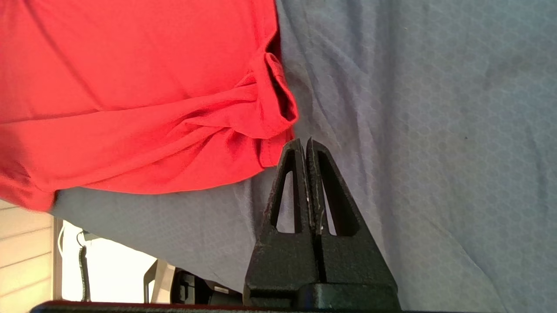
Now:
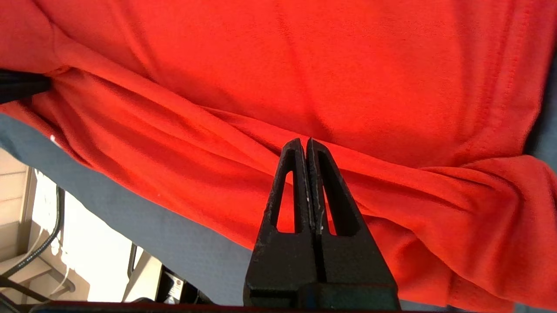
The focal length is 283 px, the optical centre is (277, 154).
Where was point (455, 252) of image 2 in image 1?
[245, 125]
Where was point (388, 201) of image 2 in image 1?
[214, 114]
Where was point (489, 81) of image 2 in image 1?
[254, 26]
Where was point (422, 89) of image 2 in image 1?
[224, 44]
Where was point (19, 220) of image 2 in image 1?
[49, 301]
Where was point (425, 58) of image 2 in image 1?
[220, 25]
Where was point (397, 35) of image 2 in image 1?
[203, 18]
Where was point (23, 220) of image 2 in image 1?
[53, 300]
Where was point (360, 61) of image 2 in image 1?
[190, 40]
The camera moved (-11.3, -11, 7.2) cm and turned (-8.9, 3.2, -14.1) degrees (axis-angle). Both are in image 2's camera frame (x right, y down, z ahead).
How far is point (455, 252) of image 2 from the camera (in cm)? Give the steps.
Same point in image 1: (245, 125)
Lens distortion: small
Without the rotation = (245, 125) rotated by (8.9, -3.2, 14.1) degrees = (242, 70)
Shift in x = 242 − 455 = -213 px
Pixels from centre = 242 − 277 = -35 px
Depth = (focal length × move right − pixels from centre × move ahead) ÷ shift = (283 × (-11.3) − (-35) × 7.2) ÷ (-213) = (-3197.9 − (-252)) ÷ (-213) = -2945.9 ÷ (-213) = 13.8 cm
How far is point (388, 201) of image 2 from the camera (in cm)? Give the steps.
Same point in image 1: (214, 114)
Lens distortion: small
Without the rotation = (214, 114) rotated by (8.9, -3.2, 14.1) degrees = (212, 50)
Shift in x = 212 − 388 = -176 px
Pixels from centre = 212 − 277 = -65 px
Depth = (focal length × move right − pixels from centre × move ahead) ÷ shift = (283 × (-11.3) − (-65) × 7.2) ÷ (-176) = (-3197.9 − (-468)) ÷ (-176) = -2729.9 ÷ (-176) = 15.5 cm
